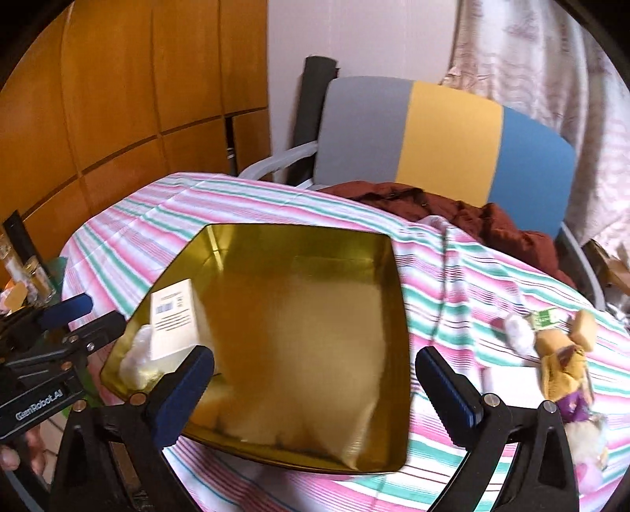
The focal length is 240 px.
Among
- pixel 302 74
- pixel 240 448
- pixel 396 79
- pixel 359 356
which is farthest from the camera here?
pixel 302 74

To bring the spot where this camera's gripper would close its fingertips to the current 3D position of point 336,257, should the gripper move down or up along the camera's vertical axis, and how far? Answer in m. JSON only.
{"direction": "up", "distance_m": 0.063}

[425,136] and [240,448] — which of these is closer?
[240,448]

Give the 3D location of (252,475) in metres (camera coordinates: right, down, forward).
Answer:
(-0.051, 0.166, 0.148)

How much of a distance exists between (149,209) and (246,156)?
2.866ft

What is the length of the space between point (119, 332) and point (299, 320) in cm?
18.9

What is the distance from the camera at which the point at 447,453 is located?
152 mm

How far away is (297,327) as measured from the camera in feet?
0.868

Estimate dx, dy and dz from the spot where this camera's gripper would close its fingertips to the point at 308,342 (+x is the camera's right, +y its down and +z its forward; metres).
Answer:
(-0.007, 0.034, 0.121)

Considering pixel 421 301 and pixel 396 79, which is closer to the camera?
pixel 421 301

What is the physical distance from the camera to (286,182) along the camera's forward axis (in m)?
1.260

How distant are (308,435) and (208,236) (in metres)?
0.304

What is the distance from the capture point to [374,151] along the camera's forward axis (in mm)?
872

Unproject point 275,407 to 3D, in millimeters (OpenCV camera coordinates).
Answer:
(-35, 119, 197)

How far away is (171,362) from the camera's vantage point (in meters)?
0.177

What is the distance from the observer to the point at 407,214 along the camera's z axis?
2.008ft

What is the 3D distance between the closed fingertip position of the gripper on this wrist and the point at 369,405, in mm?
119

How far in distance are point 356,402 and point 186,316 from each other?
0.580 feet

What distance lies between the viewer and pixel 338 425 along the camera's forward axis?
18.5cm

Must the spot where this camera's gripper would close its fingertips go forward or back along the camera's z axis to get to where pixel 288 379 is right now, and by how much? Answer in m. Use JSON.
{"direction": "forward", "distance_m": 0.090}

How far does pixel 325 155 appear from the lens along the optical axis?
0.991m

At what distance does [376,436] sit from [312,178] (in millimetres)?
1146

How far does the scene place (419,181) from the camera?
83.0 centimetres

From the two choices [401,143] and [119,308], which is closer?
[119,308]

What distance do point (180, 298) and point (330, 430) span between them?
0.193 m

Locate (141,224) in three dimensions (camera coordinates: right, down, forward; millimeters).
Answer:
(-416, -124, 471)

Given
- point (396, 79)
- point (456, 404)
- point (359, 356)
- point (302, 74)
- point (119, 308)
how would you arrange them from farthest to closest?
point (302, 74) → point (396, 79) → point (119, 308) → point (359, 356) → point (456, 404)
